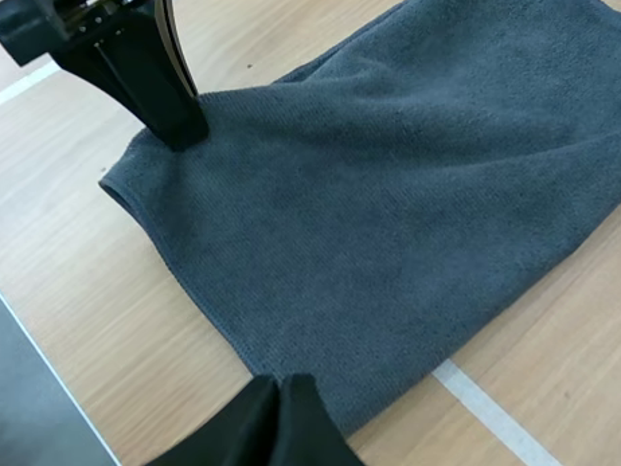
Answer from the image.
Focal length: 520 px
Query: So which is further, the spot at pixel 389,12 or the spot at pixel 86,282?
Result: the spot at pixel 389,12
